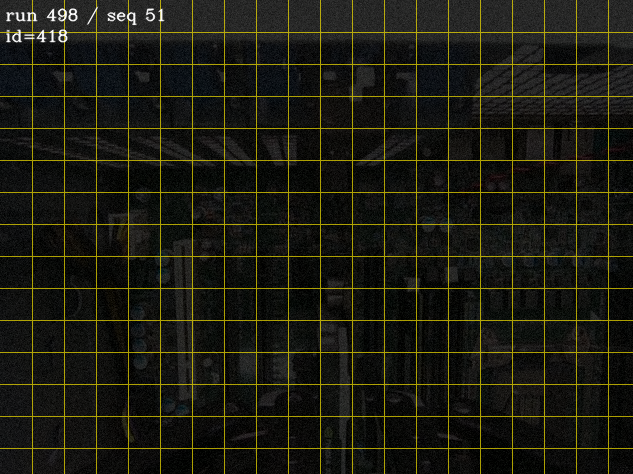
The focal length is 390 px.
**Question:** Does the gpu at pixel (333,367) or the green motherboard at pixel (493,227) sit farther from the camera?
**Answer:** green motherboard

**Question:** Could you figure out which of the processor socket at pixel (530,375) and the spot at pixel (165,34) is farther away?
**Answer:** processor socket at pixel (530,375)

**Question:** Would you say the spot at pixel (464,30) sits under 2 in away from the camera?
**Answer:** Nope.

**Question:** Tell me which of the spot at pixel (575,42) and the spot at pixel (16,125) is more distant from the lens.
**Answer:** spot at pixel (16,125)

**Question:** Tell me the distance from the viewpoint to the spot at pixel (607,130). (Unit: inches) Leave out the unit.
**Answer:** 8.1

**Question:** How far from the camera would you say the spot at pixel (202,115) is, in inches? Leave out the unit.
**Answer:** 4.1

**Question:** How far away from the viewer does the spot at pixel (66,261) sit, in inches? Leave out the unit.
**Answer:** 5.7

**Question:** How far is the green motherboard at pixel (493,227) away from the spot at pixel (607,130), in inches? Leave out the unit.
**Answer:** 3.0

